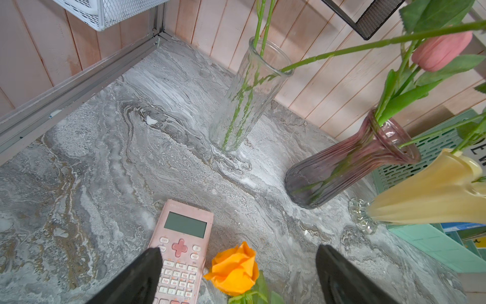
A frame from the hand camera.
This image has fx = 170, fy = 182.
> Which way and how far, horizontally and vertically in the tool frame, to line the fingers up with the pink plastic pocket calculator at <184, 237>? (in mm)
left: 79 millimetres, down: 121 millimetres
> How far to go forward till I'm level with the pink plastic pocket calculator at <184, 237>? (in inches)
4 inches
